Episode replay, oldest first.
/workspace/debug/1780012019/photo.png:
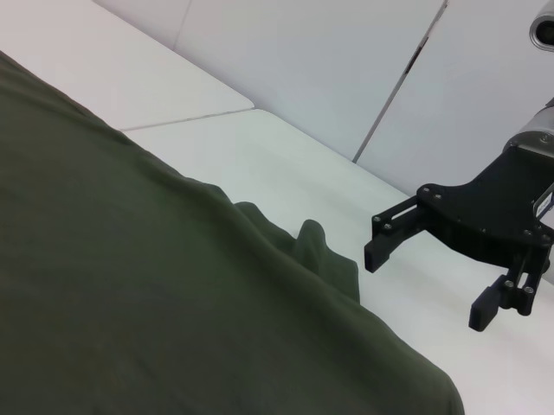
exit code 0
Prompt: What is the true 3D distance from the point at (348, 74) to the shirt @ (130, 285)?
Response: 57.0 cm

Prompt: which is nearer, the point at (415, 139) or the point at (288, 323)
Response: The point at (288, 323)

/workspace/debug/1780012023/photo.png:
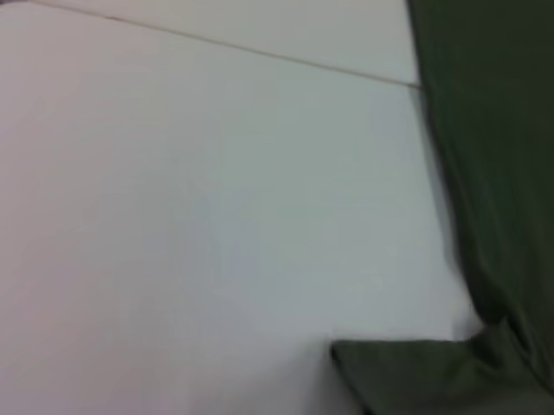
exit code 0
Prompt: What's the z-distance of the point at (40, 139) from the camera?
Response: 27.0 cm

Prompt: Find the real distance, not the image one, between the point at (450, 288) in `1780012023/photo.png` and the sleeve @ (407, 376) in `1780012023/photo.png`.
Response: 6.1 cm

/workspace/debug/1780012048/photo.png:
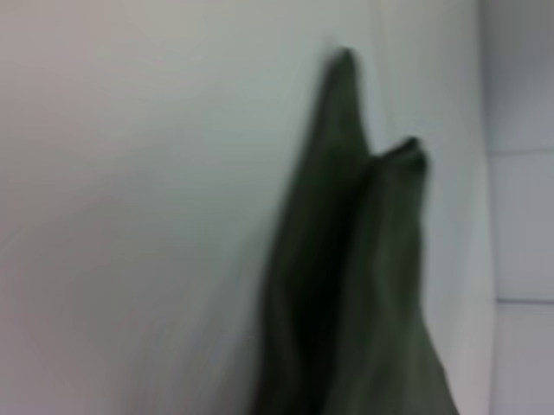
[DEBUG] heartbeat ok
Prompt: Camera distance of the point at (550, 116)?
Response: 88.7 cm

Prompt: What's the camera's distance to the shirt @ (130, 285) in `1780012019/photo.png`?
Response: 37.3 cm

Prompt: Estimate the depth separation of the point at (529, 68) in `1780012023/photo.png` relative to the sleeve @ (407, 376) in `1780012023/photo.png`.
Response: 15.8 cm

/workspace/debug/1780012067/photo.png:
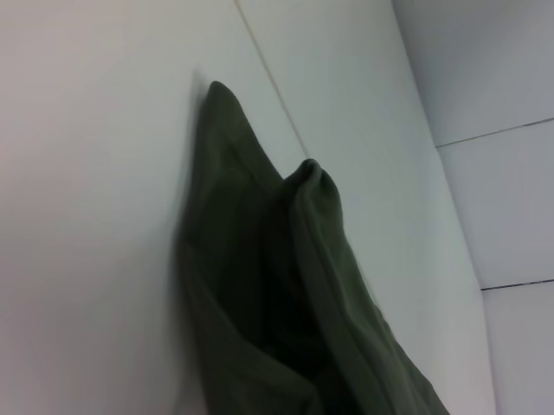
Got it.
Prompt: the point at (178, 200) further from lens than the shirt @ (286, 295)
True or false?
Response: False

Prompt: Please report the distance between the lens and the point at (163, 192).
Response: 19.5 cm

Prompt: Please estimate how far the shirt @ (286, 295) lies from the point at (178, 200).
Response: 6.8 cm

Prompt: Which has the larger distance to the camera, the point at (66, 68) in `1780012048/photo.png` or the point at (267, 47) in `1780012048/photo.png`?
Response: The point at (267, 47) in `1780012048/photo.png`

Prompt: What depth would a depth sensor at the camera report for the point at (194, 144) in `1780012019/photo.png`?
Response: 63.4 cm

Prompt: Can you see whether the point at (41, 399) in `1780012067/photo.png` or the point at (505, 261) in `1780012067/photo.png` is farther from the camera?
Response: The point at (505, 261) in `1780012067/photo.png`

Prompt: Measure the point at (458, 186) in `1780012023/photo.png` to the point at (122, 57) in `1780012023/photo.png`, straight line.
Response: 21.6 cm

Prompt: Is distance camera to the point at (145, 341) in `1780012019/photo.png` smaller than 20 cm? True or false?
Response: False

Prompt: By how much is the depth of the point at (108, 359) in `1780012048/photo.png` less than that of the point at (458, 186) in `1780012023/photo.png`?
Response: 19.8 cm

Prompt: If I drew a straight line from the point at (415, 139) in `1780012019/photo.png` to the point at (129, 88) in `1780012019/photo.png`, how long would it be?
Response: 42.4 cm

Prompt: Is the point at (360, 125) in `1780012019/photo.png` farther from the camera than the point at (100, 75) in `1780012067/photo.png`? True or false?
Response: True

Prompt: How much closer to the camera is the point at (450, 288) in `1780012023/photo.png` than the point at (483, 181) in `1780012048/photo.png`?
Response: 67.4 cm

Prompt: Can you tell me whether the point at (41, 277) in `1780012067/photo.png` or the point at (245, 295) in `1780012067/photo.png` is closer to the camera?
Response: The point at (41, 277) in `1780012067/photo.png`

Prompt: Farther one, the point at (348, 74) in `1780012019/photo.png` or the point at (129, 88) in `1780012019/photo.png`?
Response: The point at (348, 74) in `1780012019/photo.png`

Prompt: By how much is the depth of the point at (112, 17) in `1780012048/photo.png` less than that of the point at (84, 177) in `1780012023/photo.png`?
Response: 13.9 cm

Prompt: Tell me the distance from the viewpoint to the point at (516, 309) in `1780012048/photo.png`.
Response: 113.1 cm

